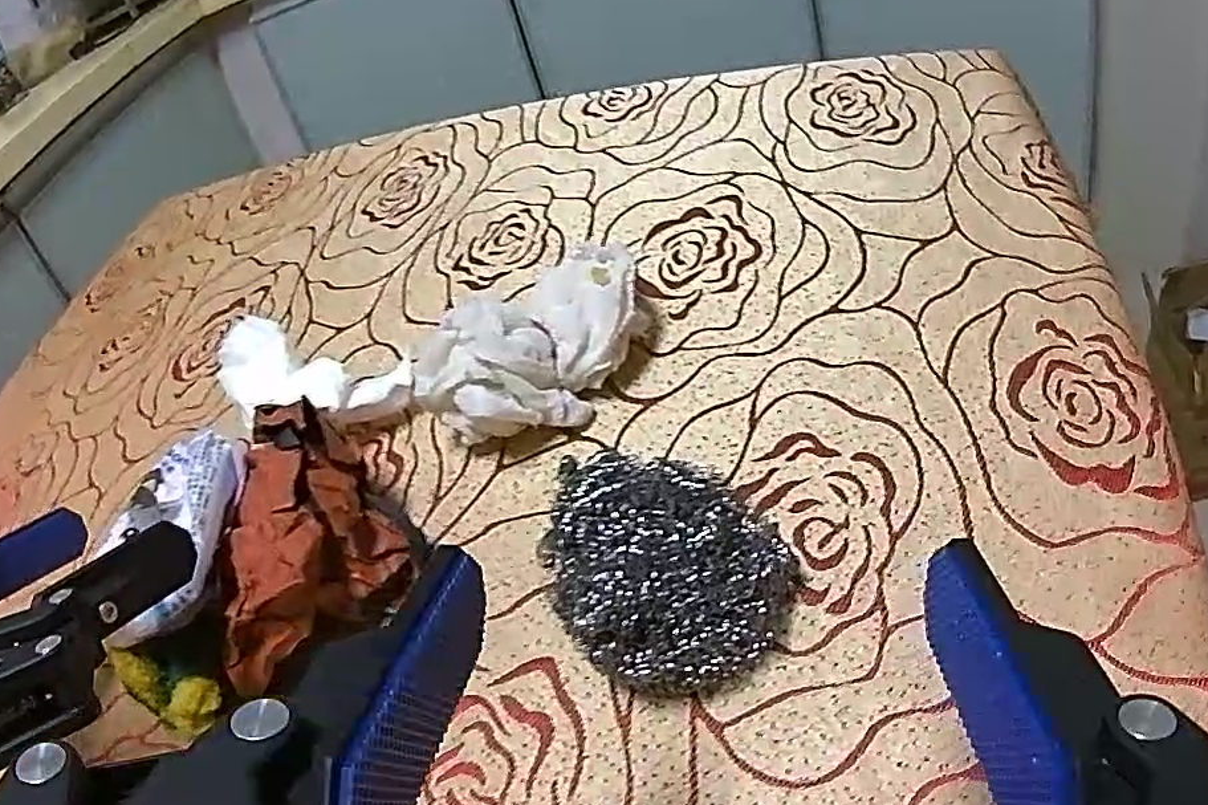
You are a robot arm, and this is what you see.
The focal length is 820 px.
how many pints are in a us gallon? 8 pints
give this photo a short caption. crumpled scraps and a scourer on a rose-patterned cloth
Estimate the steel scourer at (664, 568)'s real width, not how big it looks in the image. Around 67 millimetres
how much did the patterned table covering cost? i can't tell its price from the photo.
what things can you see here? there's a metal scourer, crumpled white tissue, crumpled brown paper, a white printed crumpled item, something fuzzy and yellow-green, a rose-patterned cloth and some black and blue gripper parts.
